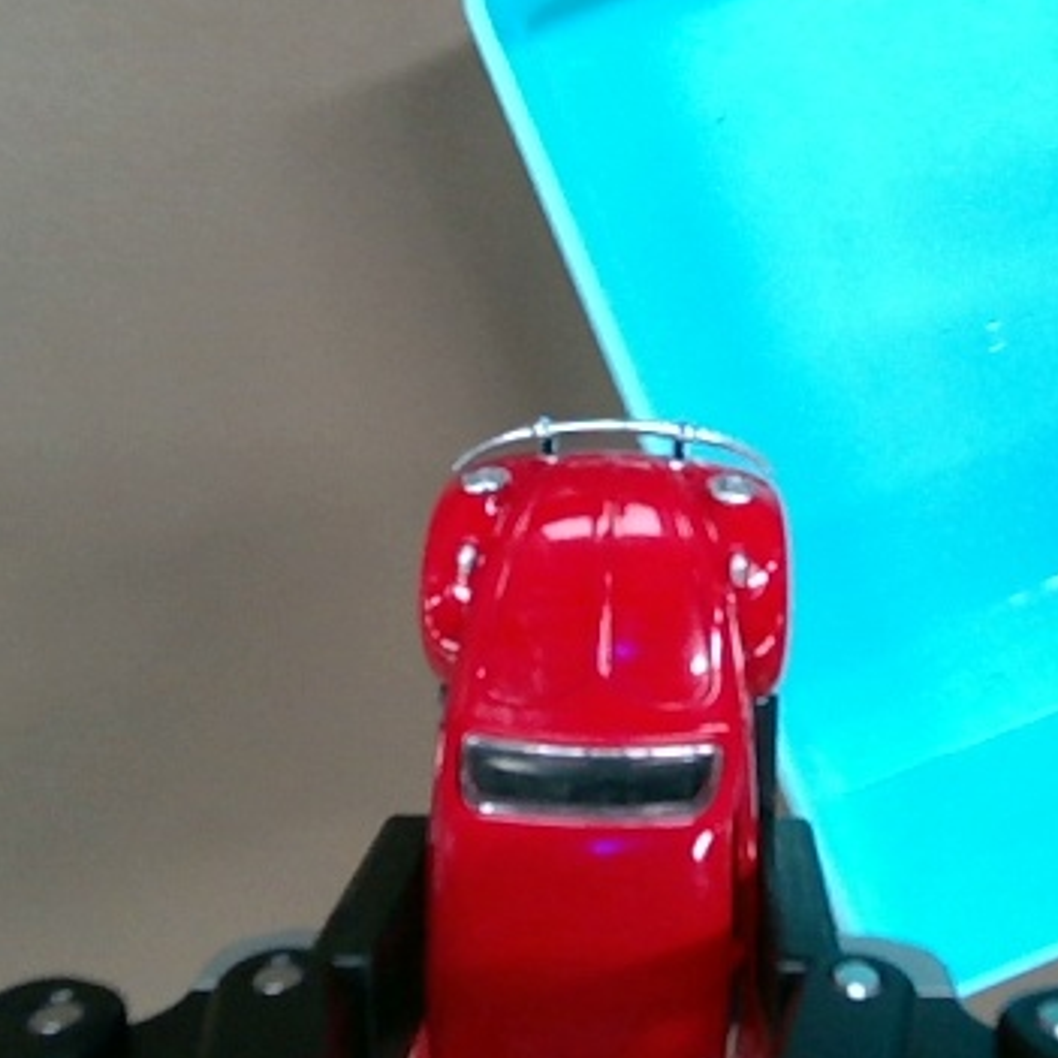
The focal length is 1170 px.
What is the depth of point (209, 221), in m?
0.356
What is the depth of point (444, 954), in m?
0.127
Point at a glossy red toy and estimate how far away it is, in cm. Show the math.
Pixel: (601, 598)
Opposite edges: (434, 798), (756, 804)
Apparent size = √((756 - 434)² + (804 - 798)²) = 322 px
Physical size ≈ 3.6 cm
Distance from the camera = focal length · physical size / apparent size = 1170 · 3.6 / 322 = 13.1 cm
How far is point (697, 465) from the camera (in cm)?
15.2
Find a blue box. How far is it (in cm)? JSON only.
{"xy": [1038, 131], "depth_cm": 37.6}
